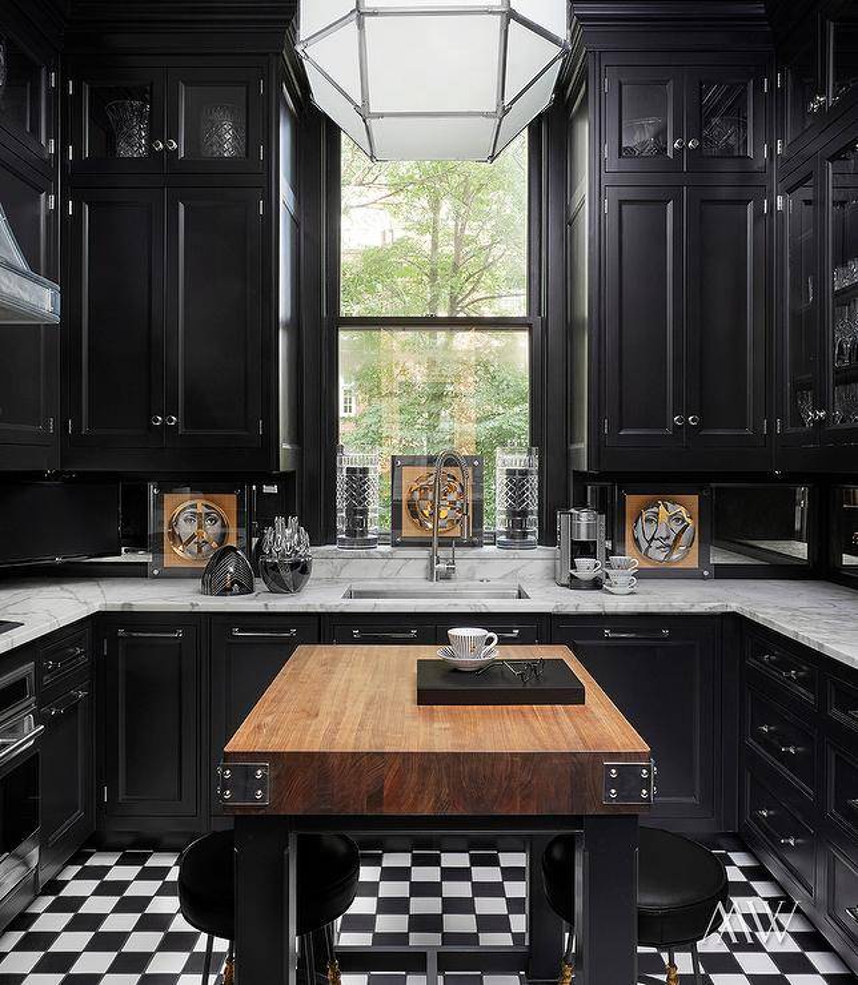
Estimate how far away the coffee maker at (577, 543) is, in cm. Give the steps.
Endpoints: (582, 508), (579, 588)
Real span ≈ 34.5 cm
Span in the image = √((582 − 579)² + (588 − 508)²) = 80 px
Focal length ≈ 840 px
Distance = focal length × real span / span in the image = 840 × 34.5 / 80 = 362.2 cm
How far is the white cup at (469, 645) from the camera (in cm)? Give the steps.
Endpoints: (448, 643), (497, 640)
Real span ≈ 12.2 cm
Span in the image = √((497 − 448)² + (643 − 640)²) = 49 px
Distance = focal length × real span / span in the image = 840 × 12.2 / 49 = 209.1 cm
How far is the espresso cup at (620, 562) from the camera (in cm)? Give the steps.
Endpoints: (606, 563), (638, 563)
Real span ≈ 13.0 cm
Span in the image = 638 − 606 = 32 px
Distance = focal length × real span / span in the image = 840 × 13.0 / 32 = 341.2 cm
